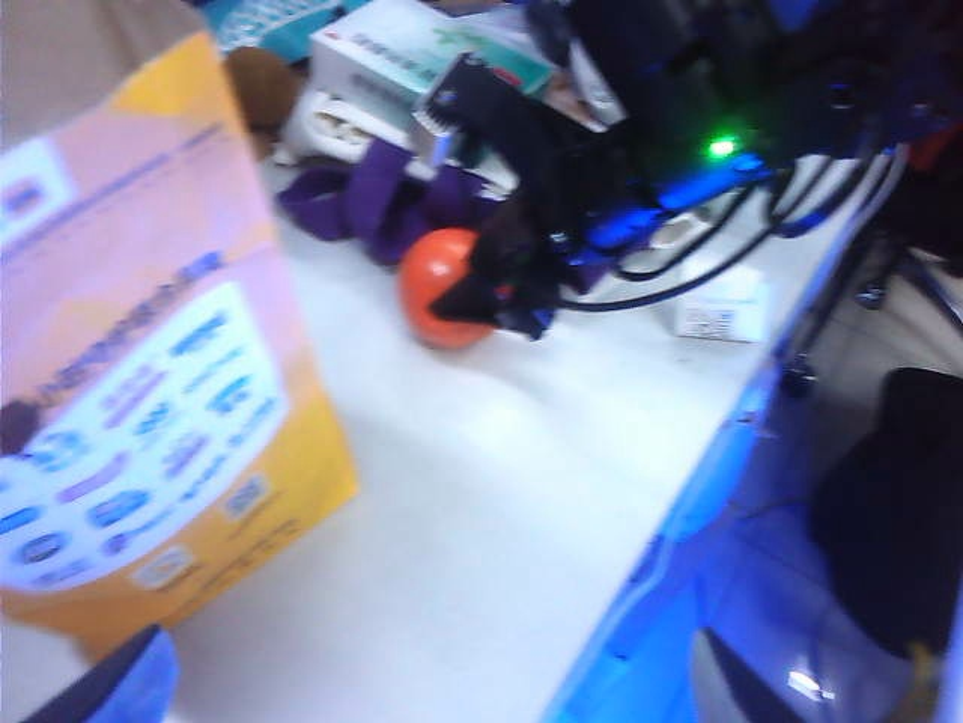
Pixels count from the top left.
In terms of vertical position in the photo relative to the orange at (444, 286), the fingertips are further down.
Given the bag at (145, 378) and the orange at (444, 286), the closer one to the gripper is the bag.
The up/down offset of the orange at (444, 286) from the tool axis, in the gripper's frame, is 3.2 inches down.
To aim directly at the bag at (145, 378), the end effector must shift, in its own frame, down.
